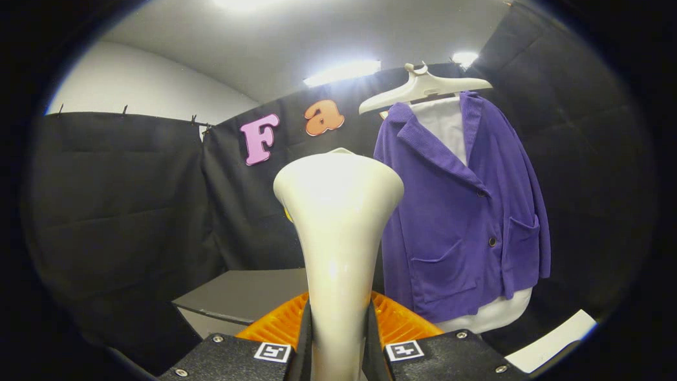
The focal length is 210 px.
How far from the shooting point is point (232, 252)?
1127 millimetres

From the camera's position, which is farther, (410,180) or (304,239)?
(410,180)

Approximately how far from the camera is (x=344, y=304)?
10.4 cm

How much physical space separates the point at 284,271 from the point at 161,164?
1.033m

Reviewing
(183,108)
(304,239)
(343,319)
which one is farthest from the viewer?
(183,108)

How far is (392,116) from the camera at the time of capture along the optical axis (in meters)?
0.458

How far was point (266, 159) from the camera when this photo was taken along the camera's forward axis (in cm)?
115.6

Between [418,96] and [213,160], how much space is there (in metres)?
1.245

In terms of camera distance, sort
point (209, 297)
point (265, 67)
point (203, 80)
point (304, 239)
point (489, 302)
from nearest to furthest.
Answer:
point (304, 239)
point (489, 302)
point (209, 297)
point (203, 80)
point (265, 67)

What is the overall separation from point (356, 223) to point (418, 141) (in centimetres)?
36.4

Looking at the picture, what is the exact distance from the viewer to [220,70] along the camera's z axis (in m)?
1.864

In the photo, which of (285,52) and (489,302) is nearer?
(489,302)

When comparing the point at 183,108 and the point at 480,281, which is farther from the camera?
the point at 183,108

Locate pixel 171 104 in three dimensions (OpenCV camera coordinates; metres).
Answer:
(-1.453, -0.895, 1.269)

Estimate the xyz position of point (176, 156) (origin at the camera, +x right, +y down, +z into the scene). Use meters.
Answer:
(-1.016, -0.259, 1.032)

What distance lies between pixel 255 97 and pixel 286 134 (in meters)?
2.328

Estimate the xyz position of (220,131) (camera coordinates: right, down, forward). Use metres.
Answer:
(-0.796, -0.467, 1.226)

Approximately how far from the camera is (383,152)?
1.576 feet

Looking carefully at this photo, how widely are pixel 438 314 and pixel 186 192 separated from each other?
1.374m

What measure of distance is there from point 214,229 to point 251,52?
216.8 cm

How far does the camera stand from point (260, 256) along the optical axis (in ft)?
3.598

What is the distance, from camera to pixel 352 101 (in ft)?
3.693

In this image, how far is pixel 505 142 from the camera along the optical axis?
365 mm
